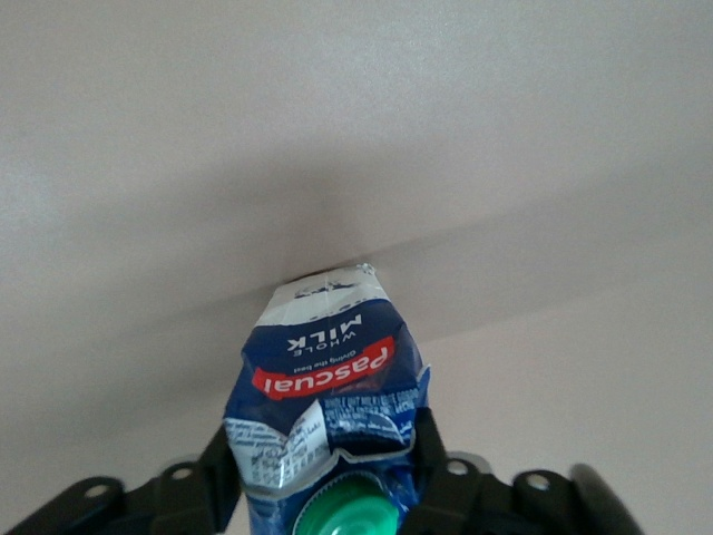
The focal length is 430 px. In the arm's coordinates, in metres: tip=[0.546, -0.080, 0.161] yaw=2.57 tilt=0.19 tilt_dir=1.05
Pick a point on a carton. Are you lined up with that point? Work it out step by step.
Carton: at (330, 385)
Where the gripper would land: (330, 426)
Gap right in the picture ≈ 0.000 m
Gap up in the picture ≈ 0.020 m
Picture right, in the arm's axes = (cos(yaw), sin(yaw)) = (cos(2.57), sin(2.57)) = (-0.841, 0.541)
Picture up, in the arm's axes = (-sin(yaw), cos(yaw)) = (-0.541, -0.841)
Move = gap right × picture right + gap up × picture up = 0.000 × (-0.841, 0.541) + 0.020 × (-0.541, -0.841) = (-0.011, -0.017) m
Target = tip + move = (0.546, -0.080) + (-0.011, -0.017) = (0.535, -0.097) m
Distance to move = √((-0.011)² + (-0.017)²) = 0.02025 m
Lined up (within 0.02 m)? 0.02025 ≥ 0.02, so no
